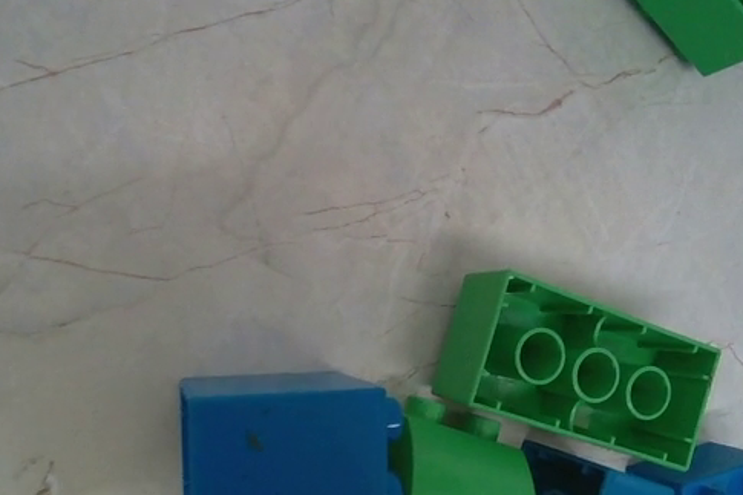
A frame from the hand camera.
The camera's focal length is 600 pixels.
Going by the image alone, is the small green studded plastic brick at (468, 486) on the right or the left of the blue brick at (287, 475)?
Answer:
Right
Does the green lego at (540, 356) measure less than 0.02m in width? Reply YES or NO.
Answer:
NO
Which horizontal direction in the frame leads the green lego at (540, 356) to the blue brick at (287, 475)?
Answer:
Left
